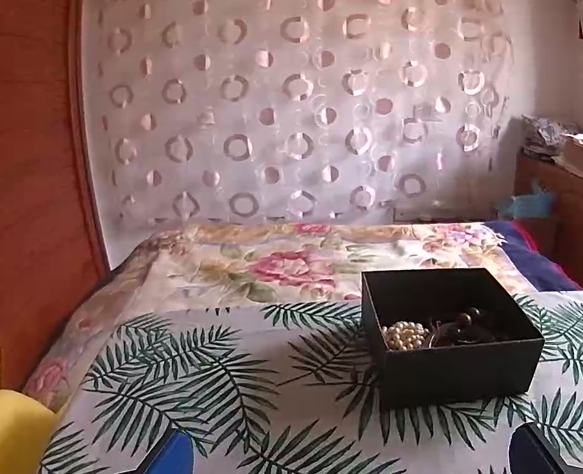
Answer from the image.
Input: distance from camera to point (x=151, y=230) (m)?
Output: 2.23
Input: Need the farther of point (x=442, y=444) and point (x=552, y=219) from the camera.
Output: point (x=552, y=219)
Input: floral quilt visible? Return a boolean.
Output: True
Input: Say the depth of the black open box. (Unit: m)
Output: 0.25
